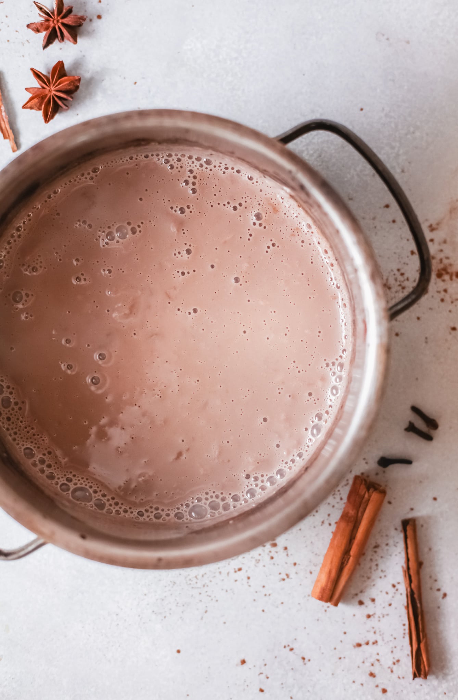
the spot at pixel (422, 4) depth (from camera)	34.2 cm
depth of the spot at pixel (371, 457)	34.1 cm
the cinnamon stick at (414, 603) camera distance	34.0 cm
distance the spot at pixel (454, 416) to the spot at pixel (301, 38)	20.2 cm
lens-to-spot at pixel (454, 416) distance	34.3 cm
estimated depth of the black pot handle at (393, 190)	30.6 cm
